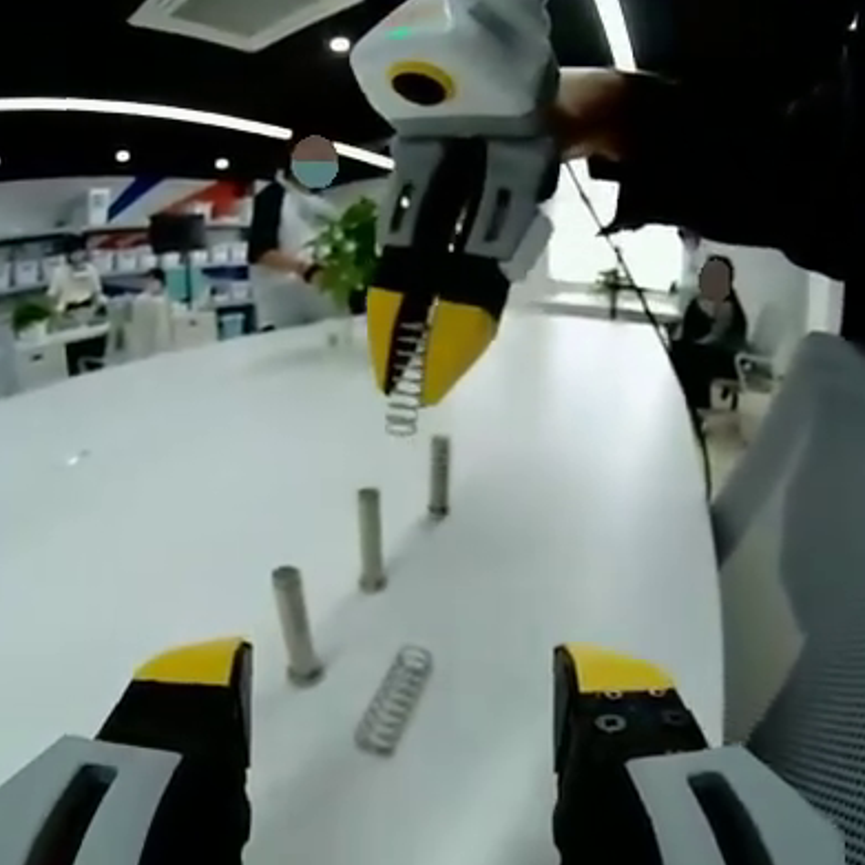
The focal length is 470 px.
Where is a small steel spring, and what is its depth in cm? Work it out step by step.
Location: (412, 335)
Edge pixels: (400, 435), (413, 323)
Size in pixels = √((413 − 400)² + (435 − 323)²) = 113 px
Physical size ≈ 5.2 cm
Depth = focal length × physical size ÷ size in pixels = 470 × 5.2 ÷ 113 = 21.6 cm
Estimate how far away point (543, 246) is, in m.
0.18
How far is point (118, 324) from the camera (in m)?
2.32
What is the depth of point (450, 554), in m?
0.28
